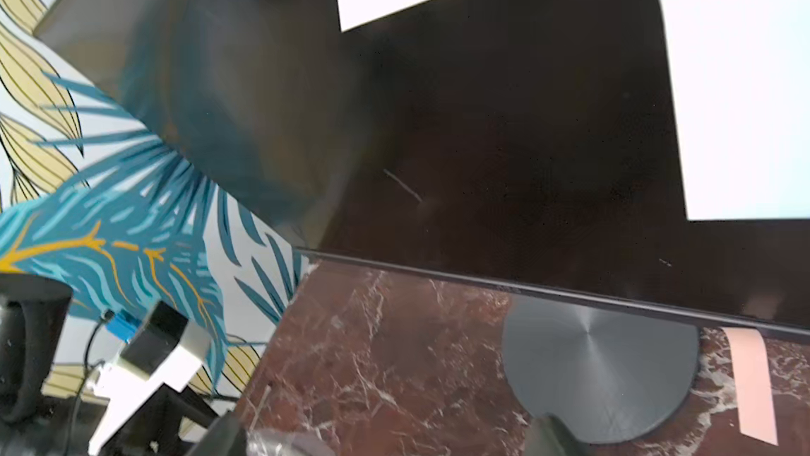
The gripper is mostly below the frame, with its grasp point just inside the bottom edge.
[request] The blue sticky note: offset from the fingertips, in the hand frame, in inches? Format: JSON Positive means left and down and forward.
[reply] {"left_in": -4.4, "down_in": -2.0, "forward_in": 2.7}
